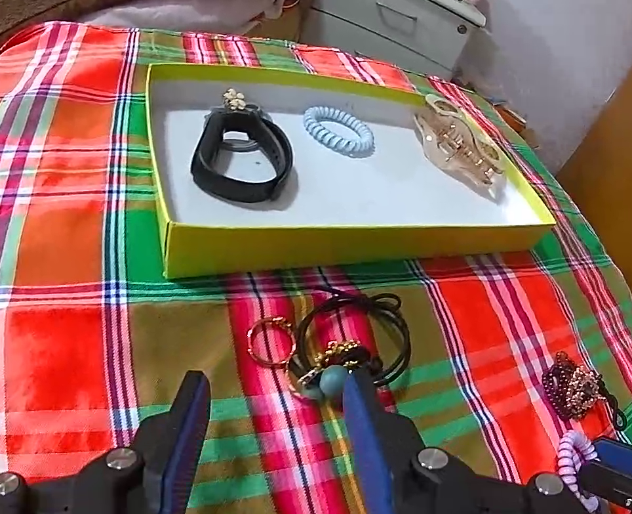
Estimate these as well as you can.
Judging from the image, how far is the white nightstand located at 396,10 from the yellow-green box located at 347,249? Use cm.
Answer: 86.1 centimetres
Report the depth value at the yellow-green box located at 347,249. Use cm.
Answer: 19.7 centimetres
distance from camera to the spot at 569,333? Use cm.
Answer: 25.1 centimetres
what is distance of the white nightstand located at 396,10 to the camera
Use cm.
Answer: 81.0 centimetres
Find the distance between the spot at 486,307 and the camera. Use cm.
Answer: 23.0 centimetres
Judging by depth only, is the plaid cloth located at 32,338 nearer to the viewer than the spot at 576,182?
Answer: yes
